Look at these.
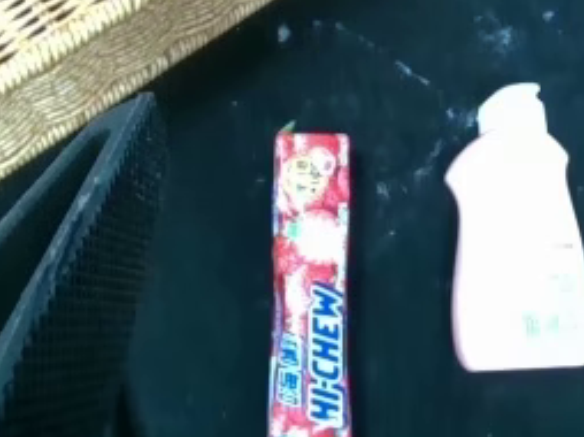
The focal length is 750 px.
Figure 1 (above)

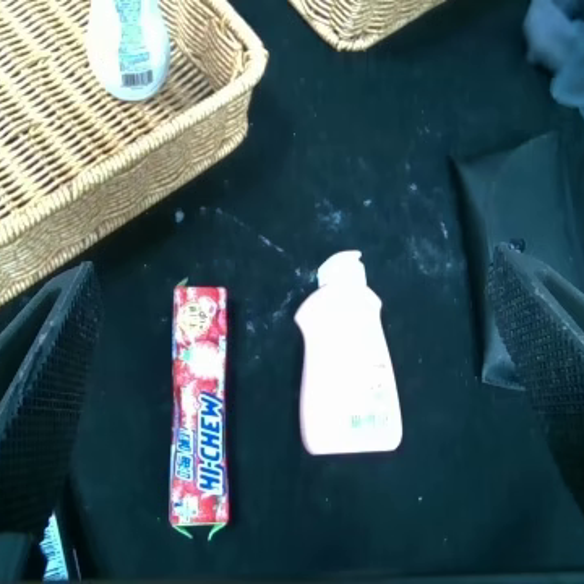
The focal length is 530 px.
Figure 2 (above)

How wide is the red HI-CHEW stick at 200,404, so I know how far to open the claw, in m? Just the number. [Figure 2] 0.027
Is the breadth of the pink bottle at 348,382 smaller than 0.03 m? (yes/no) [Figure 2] No
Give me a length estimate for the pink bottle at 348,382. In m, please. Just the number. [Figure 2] 0.115
